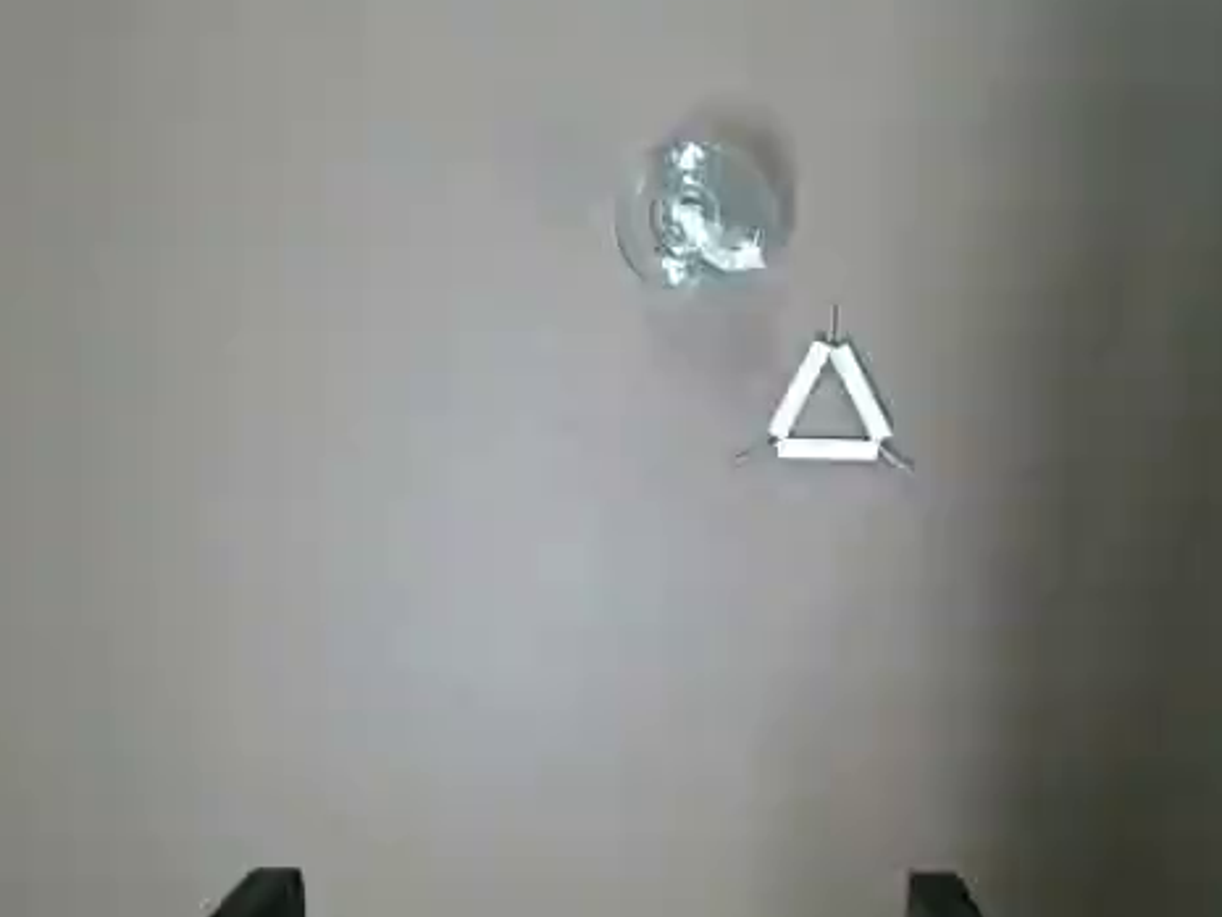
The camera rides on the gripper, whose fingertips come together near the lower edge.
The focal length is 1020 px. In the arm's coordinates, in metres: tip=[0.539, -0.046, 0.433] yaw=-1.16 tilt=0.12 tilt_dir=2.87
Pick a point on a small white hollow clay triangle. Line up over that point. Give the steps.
Small white hollow clay triangle: pixel (829, 350)
Where the gripper would land: (726, 474)
Gap right in the picture: about 0.056 m
Gap up in the picture: about 0.069 m
Picture right, in the arm's axes = (cos(yaw), sin(yaw)) = (cos(-1.16), sin(-1.16)) = (0.399, -0.917)
Picture up, in the arm's axes = (-sin(yaw), cos(yaw)) = (0.917, 0.399)
Move = gap right * picture right + gap up * picture up = 0.056 * (0.399, -0.917) + 0.069 * (0.917, 0.399) = (0.086, -0.024) m
New position = tip + move = (0.539, -0.046) + (0.086, -0.024) = (0.625, -0.070) m
Distance to move = sqrt(0.086^2 + (-0.024)^2) = 0.089 m
Lined up before moving (within 0.02 m)? 0.089 >= 0.02, so no
